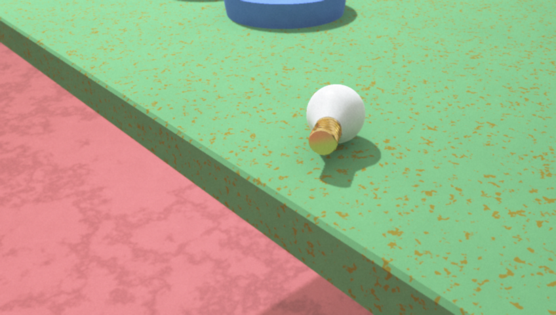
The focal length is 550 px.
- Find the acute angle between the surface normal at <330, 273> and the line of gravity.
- 90 degrees
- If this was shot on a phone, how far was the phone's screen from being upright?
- 30 degrees
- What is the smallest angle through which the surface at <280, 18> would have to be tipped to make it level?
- 83 degrees
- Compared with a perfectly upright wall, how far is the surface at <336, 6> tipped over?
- 7 degrees
